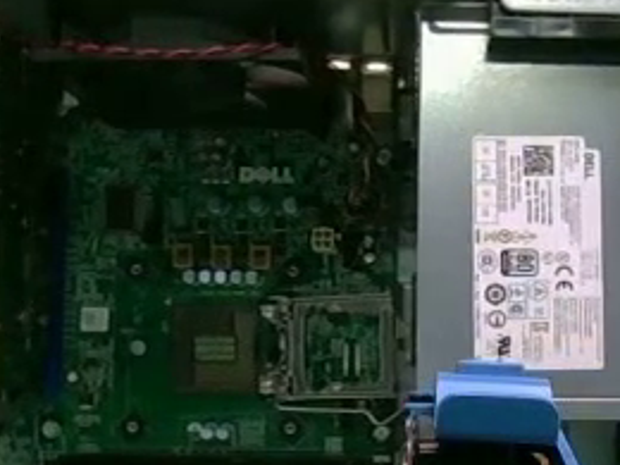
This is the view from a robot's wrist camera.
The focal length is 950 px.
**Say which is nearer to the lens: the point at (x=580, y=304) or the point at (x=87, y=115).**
point at (x=580, y=304)

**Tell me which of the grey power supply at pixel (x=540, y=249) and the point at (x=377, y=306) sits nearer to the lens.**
grey power supply at pixel (x=540, y=249)

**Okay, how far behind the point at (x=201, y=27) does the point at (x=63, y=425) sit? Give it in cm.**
12.4

